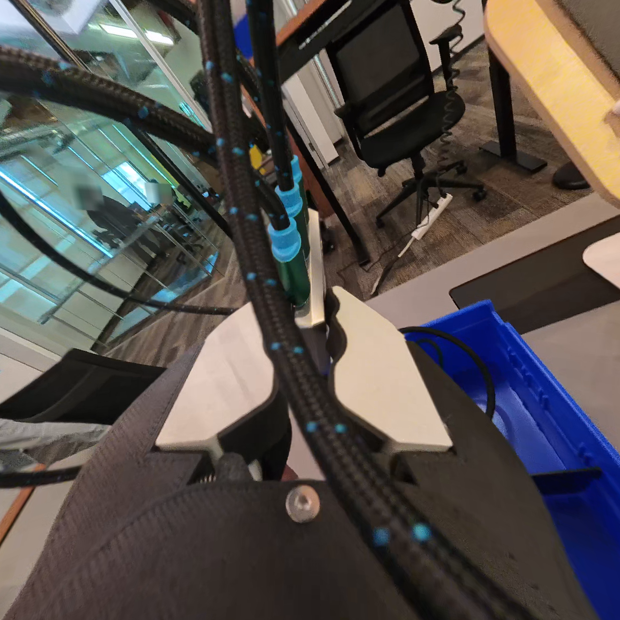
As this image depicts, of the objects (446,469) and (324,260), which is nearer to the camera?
(446,469)

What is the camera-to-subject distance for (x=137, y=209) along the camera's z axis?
419.1cm

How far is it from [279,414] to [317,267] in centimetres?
7.2

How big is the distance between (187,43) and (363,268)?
4621mm

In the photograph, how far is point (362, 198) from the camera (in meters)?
2.51

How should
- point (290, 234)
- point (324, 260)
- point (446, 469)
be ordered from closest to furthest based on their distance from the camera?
1. point (446, 469)
2. point (290, 234)
3. point (324, 260)

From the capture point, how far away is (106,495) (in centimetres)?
5.2

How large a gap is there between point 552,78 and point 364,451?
0.31 meters

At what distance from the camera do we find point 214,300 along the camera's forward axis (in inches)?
117.03

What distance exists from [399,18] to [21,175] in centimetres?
567.9

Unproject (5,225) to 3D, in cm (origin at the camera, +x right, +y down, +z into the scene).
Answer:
(-448.1, -125.0, 395.1)

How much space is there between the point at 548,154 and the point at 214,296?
2.91 m

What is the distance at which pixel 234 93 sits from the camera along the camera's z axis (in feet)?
0.20

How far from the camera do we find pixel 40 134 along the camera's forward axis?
13.379 feet

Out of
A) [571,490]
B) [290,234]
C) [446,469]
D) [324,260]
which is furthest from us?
[324,260]

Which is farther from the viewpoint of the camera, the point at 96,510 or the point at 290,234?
the point at 290,234

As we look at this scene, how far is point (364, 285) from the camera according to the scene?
1.73m

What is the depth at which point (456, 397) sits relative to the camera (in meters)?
0.07

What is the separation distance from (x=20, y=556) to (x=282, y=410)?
1.26 meters

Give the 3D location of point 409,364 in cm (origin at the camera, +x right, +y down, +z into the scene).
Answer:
(3.0, 1.7, 8.4)

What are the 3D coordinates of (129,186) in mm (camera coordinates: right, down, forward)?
(-2902, -1989, 4346)

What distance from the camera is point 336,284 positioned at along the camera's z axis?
6.239 ft
